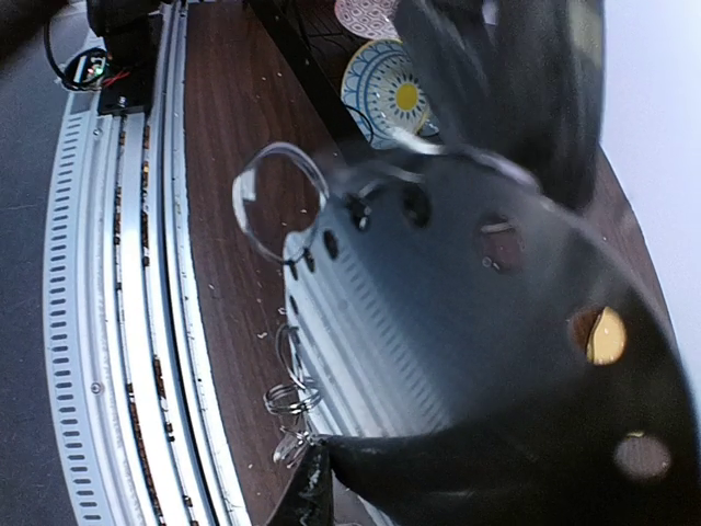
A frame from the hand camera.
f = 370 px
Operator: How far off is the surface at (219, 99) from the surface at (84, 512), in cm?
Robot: 45.6
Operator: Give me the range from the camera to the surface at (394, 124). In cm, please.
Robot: 40.1
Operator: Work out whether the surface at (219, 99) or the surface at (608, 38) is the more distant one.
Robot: surface at (608, 38)
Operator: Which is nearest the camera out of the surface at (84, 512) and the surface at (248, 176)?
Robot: surface at (84, 512)
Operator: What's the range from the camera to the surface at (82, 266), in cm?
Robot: 28.8
